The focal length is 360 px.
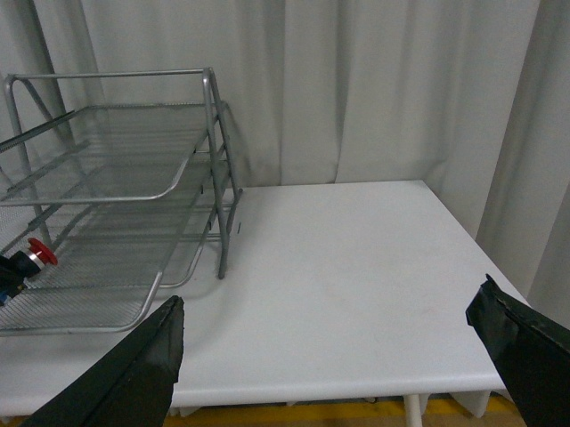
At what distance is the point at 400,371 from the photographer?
1.223ft

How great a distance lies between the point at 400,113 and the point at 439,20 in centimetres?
16.4

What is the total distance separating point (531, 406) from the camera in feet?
0.263

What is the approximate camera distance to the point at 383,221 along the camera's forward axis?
0.632 meters

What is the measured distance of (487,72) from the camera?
604 millimetres

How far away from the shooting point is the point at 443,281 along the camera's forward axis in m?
0.494

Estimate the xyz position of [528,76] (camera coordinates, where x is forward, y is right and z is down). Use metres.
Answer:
(0.630, 0.436, -0.254)

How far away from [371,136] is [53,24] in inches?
22.59

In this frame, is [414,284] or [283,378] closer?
[283,378]

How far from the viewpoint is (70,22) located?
1.846ft

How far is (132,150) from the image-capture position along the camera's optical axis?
1.971 ft

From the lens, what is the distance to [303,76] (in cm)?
62.9

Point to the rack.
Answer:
(108, 178)

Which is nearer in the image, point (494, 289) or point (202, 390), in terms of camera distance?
point (494, 289)

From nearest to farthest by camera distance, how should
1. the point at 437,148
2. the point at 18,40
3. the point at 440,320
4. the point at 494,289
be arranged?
the point at 494,289, the point at 440,320, the point at 18,40, the point at 437,148

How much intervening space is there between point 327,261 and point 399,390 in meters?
0.219

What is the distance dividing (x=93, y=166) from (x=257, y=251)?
0.940ft

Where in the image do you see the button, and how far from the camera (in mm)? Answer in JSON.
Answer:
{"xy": [40, 252], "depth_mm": 379}

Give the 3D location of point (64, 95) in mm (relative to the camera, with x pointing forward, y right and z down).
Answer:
(615, -387, -214)
